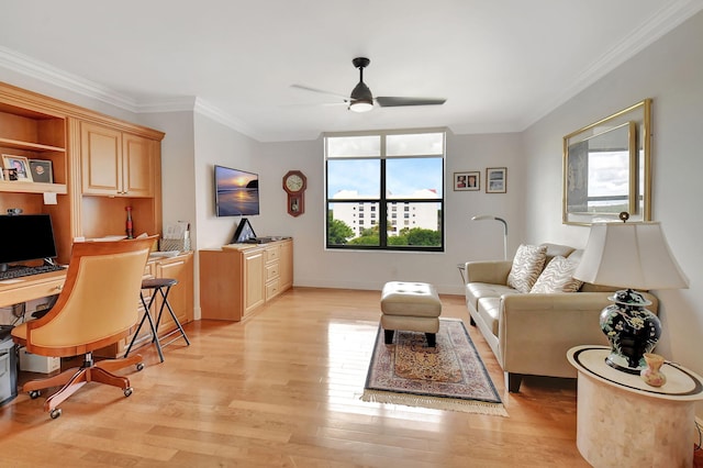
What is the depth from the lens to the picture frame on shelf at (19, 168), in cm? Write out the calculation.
Opposite edges: (3, 167), (29, 167)
Physical size across the line of sight: about 20.9 cm
Size in pixels = 29 - 3 = 26 px
Focal length: about 350 px
Depth = focal length * physical size / size in pixels = 350 * 20.9 / 26 = 281.3 cm
